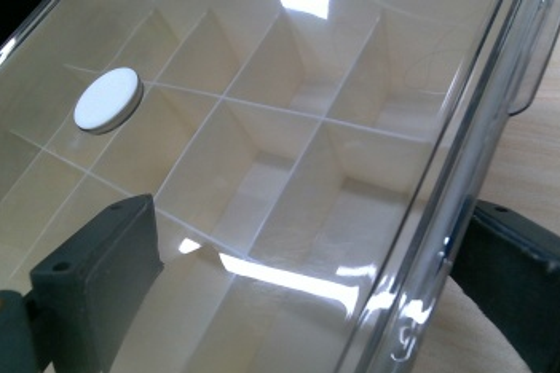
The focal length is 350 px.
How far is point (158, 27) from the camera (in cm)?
25.3
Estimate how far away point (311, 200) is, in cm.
15.3
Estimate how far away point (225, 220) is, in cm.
19.1
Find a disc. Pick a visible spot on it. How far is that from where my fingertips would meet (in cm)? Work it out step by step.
Where the fingertips would meet: pixel (298, 211), depth ≈ 11.2 cm
Disc: pixel (106, 99), depth ≈ 15.0 cm
Ahead = object depth − fingertip depth = 15.0 − 11.2 = 3.8 cm
Right of the fingertips ≈ -8.0 cm
Down from the fingertips ≈ -4.6 cm
Straight-line distance = √(ahead² + right² + down²) = √(3.8² + (-8.0)² + (-4.6)²) = 10.0 cm
